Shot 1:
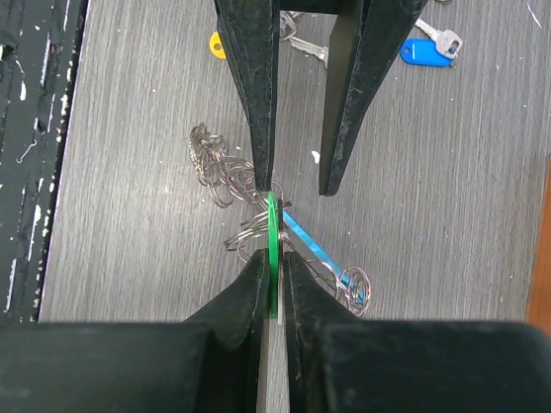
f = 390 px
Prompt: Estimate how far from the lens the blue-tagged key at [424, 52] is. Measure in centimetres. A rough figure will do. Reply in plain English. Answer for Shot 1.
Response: The camera is separated from the blue-tagged key at [424, 52] by 33 centimeters.

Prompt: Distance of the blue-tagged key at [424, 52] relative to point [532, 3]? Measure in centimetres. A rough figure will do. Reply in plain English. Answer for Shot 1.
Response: distance from point [532, 3] to the blue-tagged key at [424, 52] is roughly 12 centimeters

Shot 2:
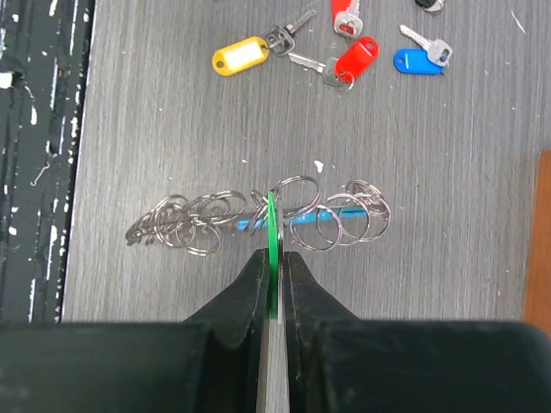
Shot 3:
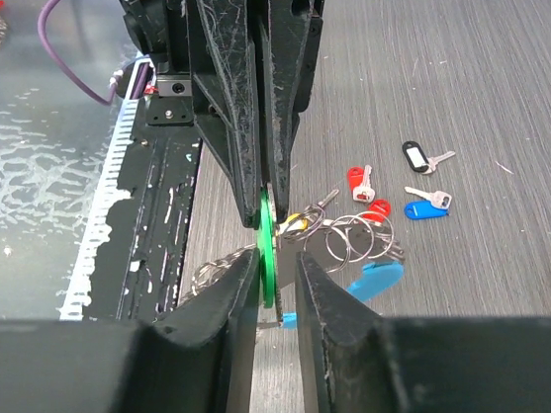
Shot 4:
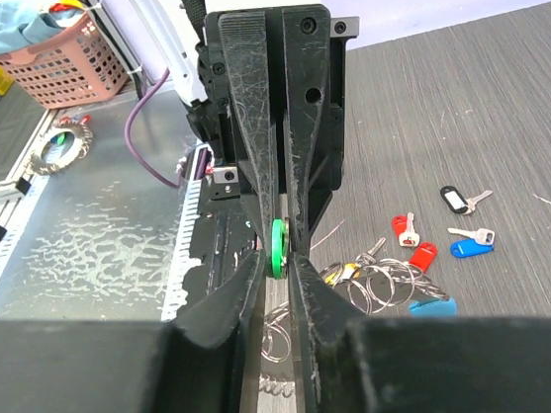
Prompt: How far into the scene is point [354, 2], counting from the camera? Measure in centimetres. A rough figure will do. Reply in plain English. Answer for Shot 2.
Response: Point [354, 2] lies at roughly 34 centimeters from the camera.

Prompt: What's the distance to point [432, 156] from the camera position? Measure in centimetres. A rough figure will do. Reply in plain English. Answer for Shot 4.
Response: The depth of point [432, 156] is 56 centimeters.

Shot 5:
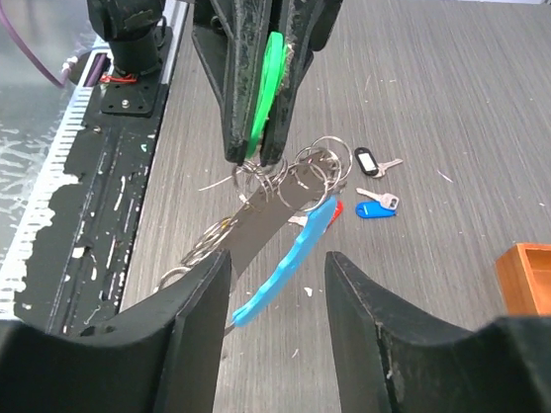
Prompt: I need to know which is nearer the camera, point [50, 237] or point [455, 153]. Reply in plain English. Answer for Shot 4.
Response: Of point [50, 237] and point [455, 153], the lower depth value goes to point [455, 153].

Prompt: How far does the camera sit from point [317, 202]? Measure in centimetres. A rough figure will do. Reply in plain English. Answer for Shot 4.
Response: The estimated depth of point [317, 202] from the camera is 22 centimeters.

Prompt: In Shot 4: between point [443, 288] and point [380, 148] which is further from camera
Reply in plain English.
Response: Looking at point [443, 288] and point [380, 148], the one further back is point [380, 148].

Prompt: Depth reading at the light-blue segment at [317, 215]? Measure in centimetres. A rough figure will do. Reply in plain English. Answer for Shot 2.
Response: Along the camera's viewing axis, the light-blue segment at [317, 215] is 33 centimeters out.

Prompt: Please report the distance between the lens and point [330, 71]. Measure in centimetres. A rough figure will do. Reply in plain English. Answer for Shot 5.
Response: The scene depth at point [330, 71] is 60 centimeters.

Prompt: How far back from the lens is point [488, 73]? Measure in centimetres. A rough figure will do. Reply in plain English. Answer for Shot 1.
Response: The distance between the camera and point [488, 73] comes out to 34 centimeters.

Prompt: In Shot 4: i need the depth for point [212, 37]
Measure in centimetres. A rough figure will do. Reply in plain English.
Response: The camera sees point [212, 37] at a depth of 19 centimeters.

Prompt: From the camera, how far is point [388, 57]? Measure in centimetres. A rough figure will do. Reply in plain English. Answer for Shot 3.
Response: From where the picture was taken, point [388, 57] is about 56 centimeters away.

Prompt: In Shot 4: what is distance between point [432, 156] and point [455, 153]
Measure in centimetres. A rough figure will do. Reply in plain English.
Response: In the real scene, point [432, 156] and point [455, 153] are separated by 3 centimeters, point to point.

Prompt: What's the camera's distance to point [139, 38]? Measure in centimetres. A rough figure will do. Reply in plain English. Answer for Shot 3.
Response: The distance between the camera and point [139, 38] comes out to 48 centimeters.

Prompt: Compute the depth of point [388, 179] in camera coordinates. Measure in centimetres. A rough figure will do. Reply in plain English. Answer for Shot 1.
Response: The distance between the lens and point [388, 179] is 32 centimeters.

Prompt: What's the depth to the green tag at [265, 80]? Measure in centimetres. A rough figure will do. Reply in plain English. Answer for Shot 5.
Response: The green tag at [265, 80] appears at a camera distance of 11 centimeters.

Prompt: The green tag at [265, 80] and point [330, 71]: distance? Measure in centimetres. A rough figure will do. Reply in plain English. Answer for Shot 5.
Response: Straight-line distance, the green tag at [265, 80] to point [330, 71]: 53 centimeters.

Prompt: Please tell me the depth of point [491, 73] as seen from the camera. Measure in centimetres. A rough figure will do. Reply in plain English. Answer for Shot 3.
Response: The distance from the camera to point [491, 73] is 53 centimeters.

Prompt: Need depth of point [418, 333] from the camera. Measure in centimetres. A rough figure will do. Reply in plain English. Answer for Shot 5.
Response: Looking through the camera, point [418, 333] is about 7 centimeters away.

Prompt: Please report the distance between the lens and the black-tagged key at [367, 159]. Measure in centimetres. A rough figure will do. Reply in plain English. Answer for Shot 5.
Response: From the lens, the black-tagged key at [367, 159] is about 50 centimeters away.

